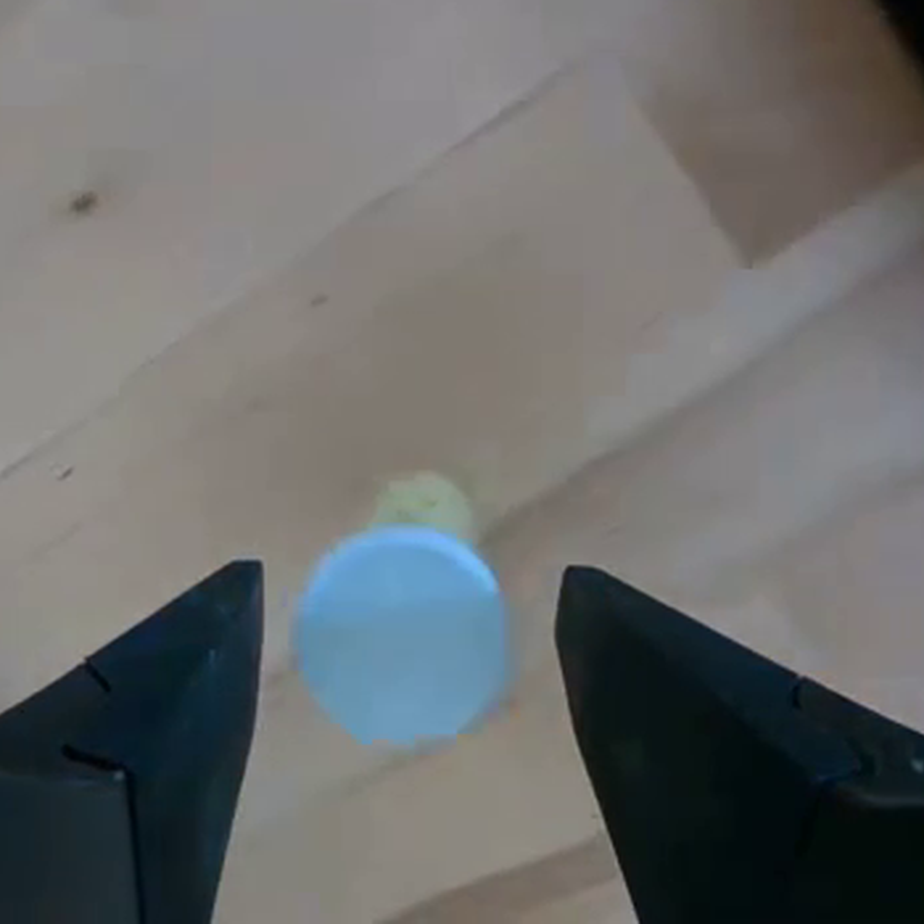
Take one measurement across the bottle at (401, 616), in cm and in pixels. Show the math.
Actual size ≈ 2.6 cm
Edges: (297, 655), (498, 581)
Apparent size = √((498 − 297)² + (655 − 581)²) = 214 px
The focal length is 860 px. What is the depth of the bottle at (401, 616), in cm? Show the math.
Depth = focal length × actual size ÷ apparent size = 860 × 2.6 ÷ 214 = 10.4 cm
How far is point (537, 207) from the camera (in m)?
0.155
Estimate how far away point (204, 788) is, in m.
0.075
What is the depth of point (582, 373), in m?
0.157
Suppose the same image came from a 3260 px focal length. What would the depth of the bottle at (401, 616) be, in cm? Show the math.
Depth = focal length × actual size ÷ apparent size = 3260 × 2.6 ÷ 214 = 39.6 cm
